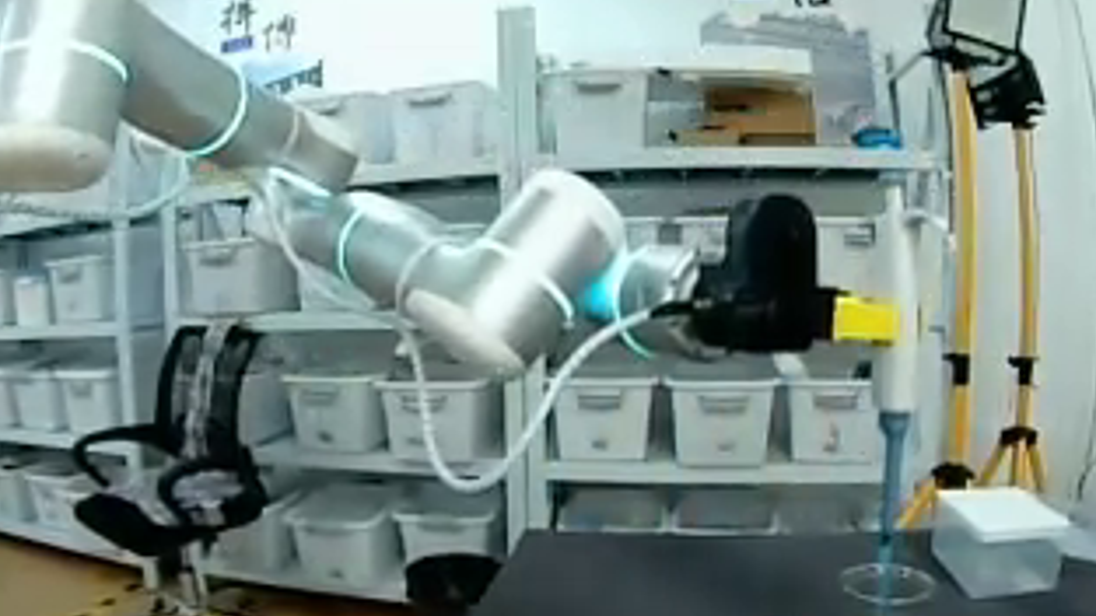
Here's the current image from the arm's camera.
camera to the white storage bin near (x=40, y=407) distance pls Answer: 252.6 cm.
